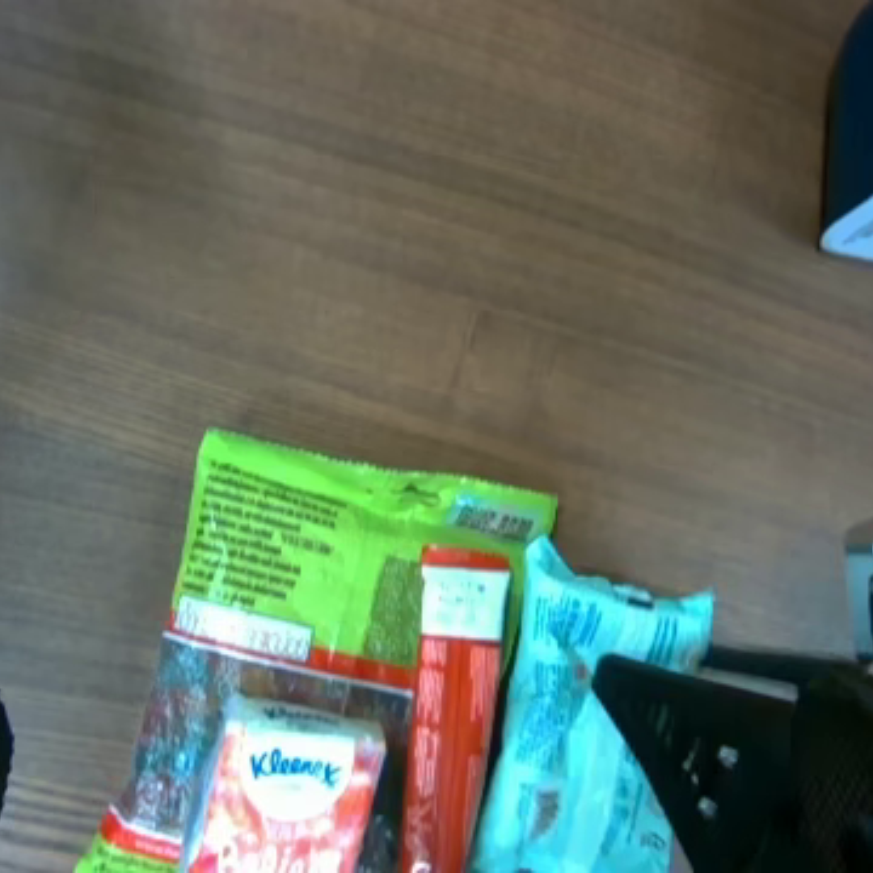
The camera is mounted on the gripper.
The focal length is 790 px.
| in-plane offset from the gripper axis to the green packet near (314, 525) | Left 3.3 centimetres / down 8.3 centimetres |
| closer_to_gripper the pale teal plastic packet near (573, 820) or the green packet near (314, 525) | The green packet |
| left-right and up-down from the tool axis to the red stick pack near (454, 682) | Right 1.8 centimetres / down 13.0 centimetres |
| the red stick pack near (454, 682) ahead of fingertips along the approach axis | 14.4 centimetres |
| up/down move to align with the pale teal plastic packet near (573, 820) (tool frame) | Down 17.9 centimetres |
